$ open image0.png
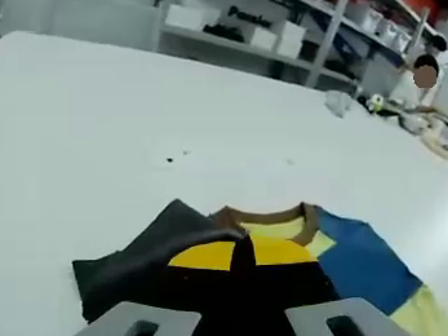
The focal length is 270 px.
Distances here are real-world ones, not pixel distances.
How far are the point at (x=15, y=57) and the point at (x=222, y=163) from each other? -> 55.8 centimetres
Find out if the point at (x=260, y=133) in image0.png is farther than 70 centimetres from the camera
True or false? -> false
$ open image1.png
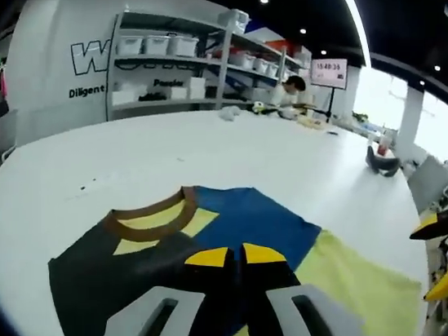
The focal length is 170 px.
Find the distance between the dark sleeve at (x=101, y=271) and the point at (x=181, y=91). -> 229.1 centimetres
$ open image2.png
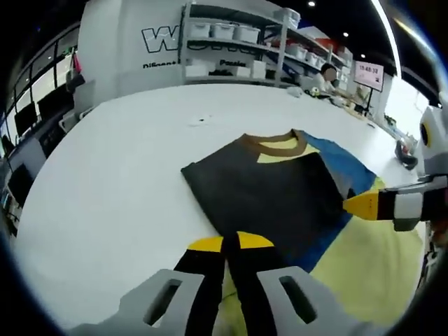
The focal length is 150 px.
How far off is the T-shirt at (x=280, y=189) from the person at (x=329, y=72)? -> 235.0 centimetres
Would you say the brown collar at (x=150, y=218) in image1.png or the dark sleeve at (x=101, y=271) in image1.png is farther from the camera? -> the brown collar
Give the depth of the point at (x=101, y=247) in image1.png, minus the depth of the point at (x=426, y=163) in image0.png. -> -64.3 centimetres
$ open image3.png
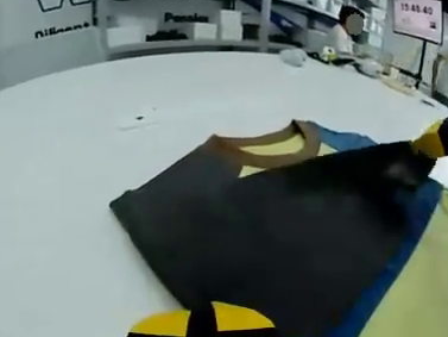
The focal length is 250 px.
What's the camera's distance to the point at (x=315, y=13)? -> 314.6 centimetres
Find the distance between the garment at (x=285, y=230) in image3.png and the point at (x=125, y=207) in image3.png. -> 11.0 centimetres
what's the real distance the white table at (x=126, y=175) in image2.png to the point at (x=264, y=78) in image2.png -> 247.8 centimetres
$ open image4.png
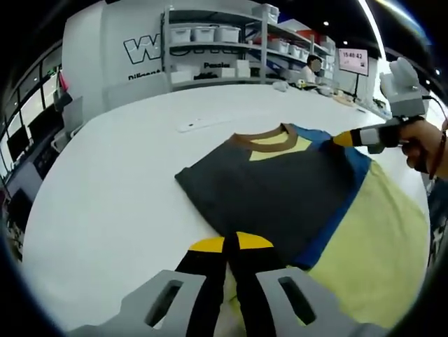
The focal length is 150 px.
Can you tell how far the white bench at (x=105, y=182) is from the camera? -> 17.2 centimetres
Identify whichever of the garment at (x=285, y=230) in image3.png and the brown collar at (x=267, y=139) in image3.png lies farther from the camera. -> the brown collar
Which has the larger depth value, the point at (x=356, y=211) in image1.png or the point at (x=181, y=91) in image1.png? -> the point at (x=181, y=91) in image1.png
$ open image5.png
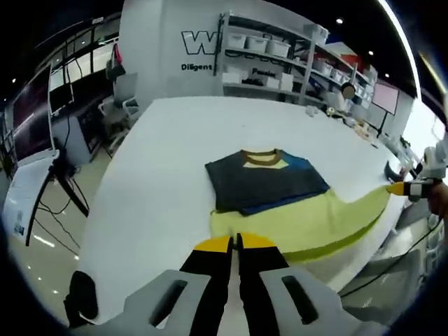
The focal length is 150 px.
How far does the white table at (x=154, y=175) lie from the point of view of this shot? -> 35.3 centimetres
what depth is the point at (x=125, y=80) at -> 142.3 centimetres
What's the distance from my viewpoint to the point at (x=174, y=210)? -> 28.6 centimetres
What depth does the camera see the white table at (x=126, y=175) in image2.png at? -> 17.1 centimetres
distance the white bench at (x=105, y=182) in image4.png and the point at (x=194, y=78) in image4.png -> 204.3 centimetres
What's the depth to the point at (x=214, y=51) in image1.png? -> 242.3 centimetres
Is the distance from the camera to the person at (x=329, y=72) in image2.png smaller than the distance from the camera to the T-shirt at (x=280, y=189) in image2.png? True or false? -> false
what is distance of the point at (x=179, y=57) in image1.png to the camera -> 168.1 centimetres
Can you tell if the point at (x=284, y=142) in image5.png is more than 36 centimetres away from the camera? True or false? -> true
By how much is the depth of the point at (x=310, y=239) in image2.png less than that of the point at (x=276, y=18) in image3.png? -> 285.9 centimetres
